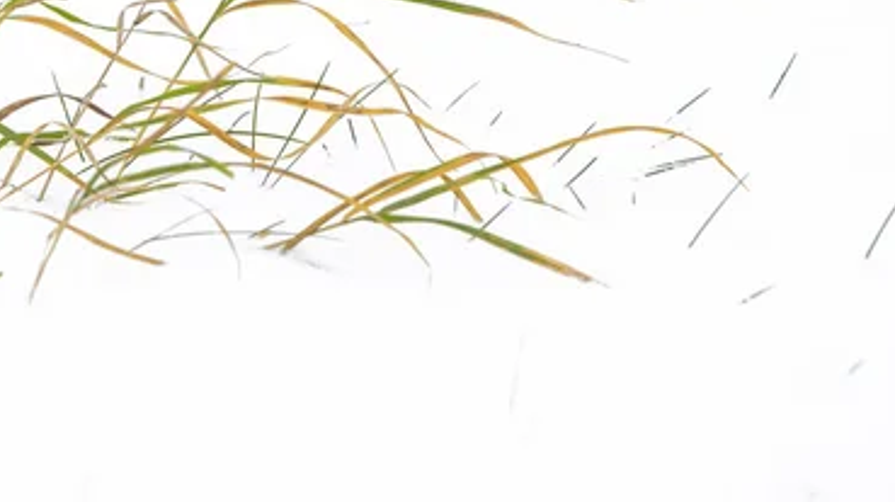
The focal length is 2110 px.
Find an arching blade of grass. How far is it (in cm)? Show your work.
Position in the image: (498, 243)
Edges: (386, 217), (595, 280)
Size in pixels = √((595 - 386)² + (280 - 217)²) = 218 px
Real size ≈ 11.6 cm
Depth = focal length · real size / size in pixels = 2110 · 11.6 / 218 = 112.3 cm
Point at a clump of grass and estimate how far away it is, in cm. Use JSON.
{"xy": [187, 110], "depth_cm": 115.2}
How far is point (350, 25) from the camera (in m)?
1.360
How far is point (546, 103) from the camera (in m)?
1.286
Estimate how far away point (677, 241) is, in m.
1.168
